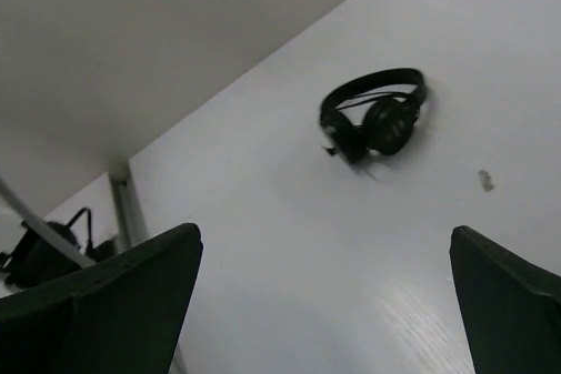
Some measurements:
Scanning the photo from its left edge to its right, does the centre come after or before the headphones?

Before

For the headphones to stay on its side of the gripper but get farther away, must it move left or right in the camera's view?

Right

